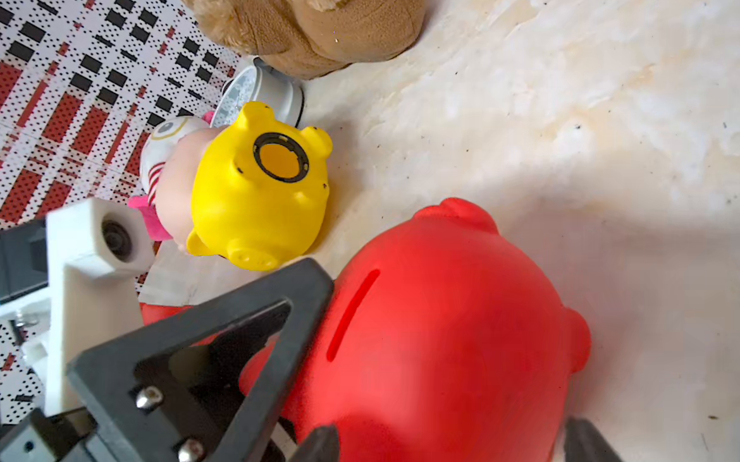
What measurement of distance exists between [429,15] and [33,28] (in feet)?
1.988

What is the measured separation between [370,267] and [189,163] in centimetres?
31.5

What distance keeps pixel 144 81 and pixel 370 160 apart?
565 mm

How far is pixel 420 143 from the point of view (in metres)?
0.331

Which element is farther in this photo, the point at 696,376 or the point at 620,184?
the point at 620,184

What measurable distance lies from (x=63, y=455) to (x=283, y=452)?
0.220ft

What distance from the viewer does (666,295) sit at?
165 millimetres

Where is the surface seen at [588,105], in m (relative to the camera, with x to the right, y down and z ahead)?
(0.127, -0.068, 0.227)

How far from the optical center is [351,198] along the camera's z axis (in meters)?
0.375

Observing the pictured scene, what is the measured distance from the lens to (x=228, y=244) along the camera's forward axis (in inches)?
13.39

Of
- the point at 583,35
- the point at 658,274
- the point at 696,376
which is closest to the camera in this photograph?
the point at 696,376

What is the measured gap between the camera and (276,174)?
342 mm

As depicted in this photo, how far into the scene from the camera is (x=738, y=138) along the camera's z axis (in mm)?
162

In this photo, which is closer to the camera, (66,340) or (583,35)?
(66,340)

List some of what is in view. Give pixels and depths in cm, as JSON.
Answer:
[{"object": "glossy red piggy bank", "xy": [445, 345], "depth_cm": 12.3}]

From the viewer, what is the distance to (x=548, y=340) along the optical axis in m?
0.135

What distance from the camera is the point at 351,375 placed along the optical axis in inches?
5.19

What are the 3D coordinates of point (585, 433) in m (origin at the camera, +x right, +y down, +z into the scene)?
(0.047, 0.041, 0.086)
